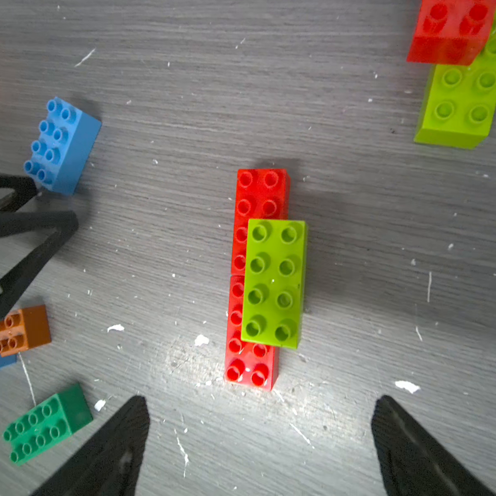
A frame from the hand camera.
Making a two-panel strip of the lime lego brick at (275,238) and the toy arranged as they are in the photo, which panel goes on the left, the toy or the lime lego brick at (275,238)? The toy
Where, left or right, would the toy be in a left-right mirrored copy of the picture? Right
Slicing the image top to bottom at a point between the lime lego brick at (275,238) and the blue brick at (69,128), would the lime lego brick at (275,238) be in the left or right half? Right
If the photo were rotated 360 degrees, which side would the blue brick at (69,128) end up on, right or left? Left
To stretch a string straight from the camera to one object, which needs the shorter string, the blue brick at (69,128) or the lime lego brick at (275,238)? The lime lego brick
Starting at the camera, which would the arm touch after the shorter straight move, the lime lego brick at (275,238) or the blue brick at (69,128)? The lime lego brick
